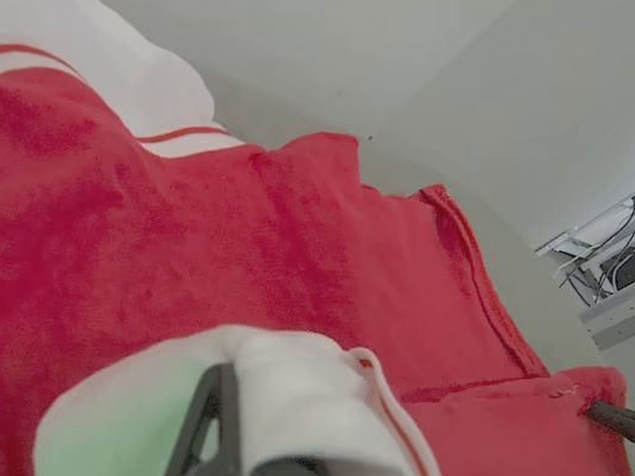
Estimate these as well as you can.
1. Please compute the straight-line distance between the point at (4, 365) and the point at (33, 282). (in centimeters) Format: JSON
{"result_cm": 2.9}
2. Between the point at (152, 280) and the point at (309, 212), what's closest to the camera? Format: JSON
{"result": "point at (152, 280)"}
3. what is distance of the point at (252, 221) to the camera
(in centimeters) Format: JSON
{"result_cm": 27.5}
